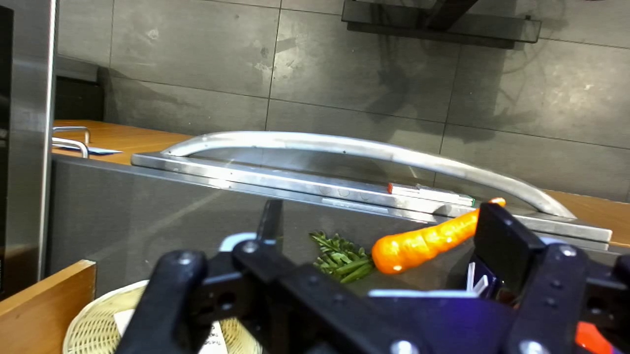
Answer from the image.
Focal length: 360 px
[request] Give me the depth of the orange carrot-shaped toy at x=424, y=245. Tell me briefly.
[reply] Its depth is about 359 mm.
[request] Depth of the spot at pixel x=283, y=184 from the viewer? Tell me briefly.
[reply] The depth is 455 mm.
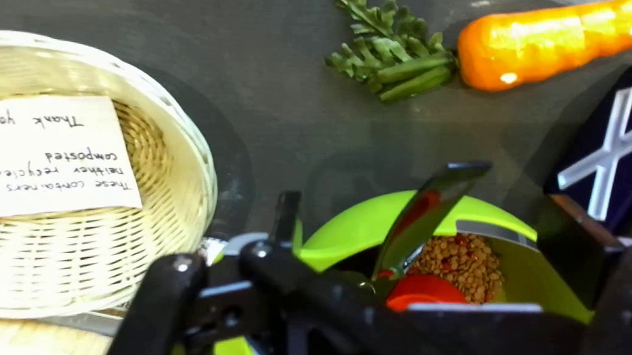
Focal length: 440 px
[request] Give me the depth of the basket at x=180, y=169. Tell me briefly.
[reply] Its depth is about 273 mm.
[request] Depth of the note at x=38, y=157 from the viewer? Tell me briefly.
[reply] The depth is 286 mm.
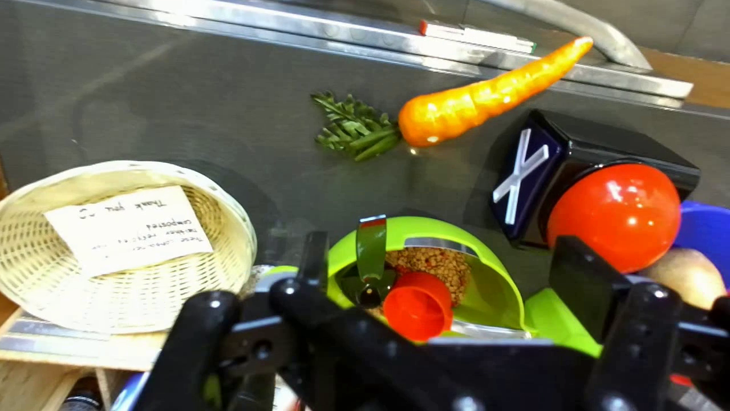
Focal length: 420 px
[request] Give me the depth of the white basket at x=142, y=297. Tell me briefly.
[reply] Its depth is about 413 mm.
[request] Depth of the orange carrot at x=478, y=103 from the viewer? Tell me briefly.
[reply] The depth is 301 mm.
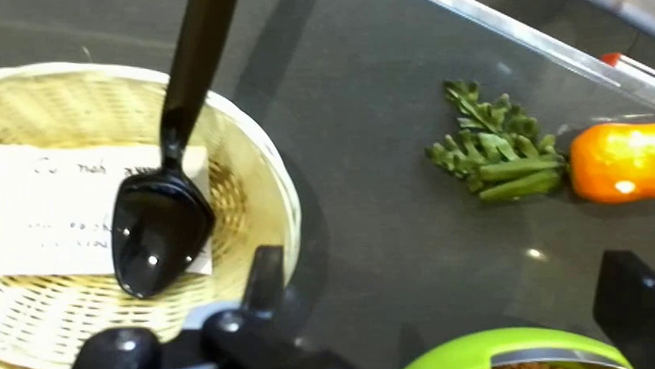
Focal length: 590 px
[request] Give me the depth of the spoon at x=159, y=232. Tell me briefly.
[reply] Its depth is about 317 mm.
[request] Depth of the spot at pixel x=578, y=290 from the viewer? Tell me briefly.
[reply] The depth is 330 mm.
